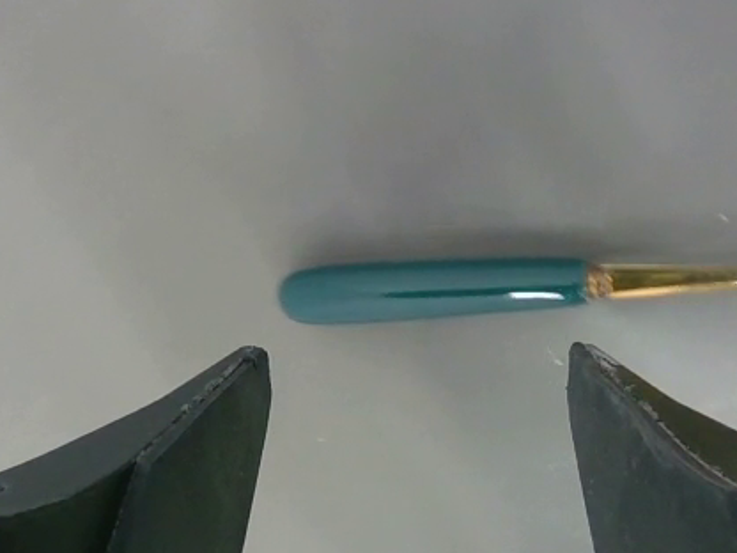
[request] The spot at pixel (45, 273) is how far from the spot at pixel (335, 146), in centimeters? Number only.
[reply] 13.6
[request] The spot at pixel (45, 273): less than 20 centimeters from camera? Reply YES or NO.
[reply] NO
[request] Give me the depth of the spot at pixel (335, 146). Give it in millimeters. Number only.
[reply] 178
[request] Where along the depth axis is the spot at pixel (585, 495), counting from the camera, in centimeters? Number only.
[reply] 13.3
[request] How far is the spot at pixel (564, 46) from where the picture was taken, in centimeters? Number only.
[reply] 14.3
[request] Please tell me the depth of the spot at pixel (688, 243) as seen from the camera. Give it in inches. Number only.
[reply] 5.7
